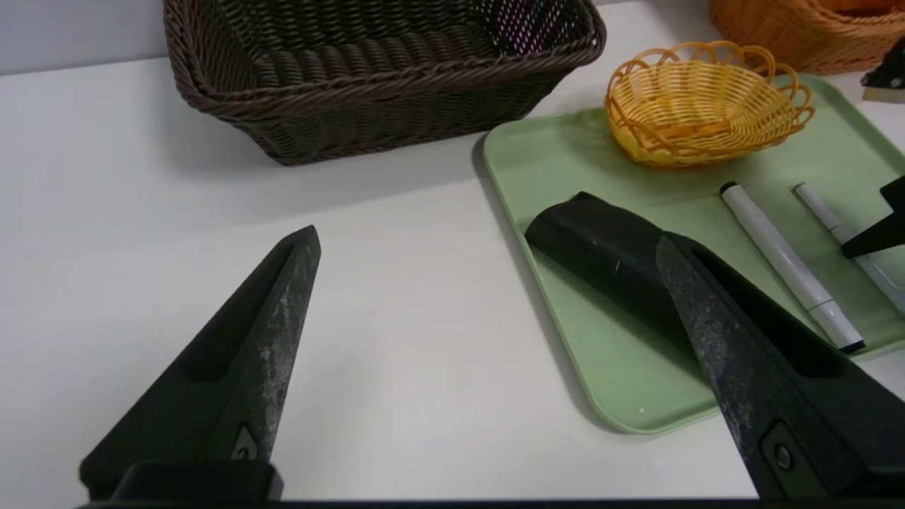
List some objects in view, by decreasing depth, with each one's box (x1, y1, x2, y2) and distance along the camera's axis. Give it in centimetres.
- yellow wicker basket: [606, 41, 814, 168]; 41.9 cm
- dark brown wicker basket: [164, 0, 605, 165]; 40.7 cm
- orange wicker basket: [711, 0, 905, 74]; 40.4 cm
- white marker: [793, 182, 905, 313]; 35.0 cm
- white marker: [720, 182, 865, 354]; 32.8 cm
- green tray: [484, 76, 905, 433]; 30.2 cm

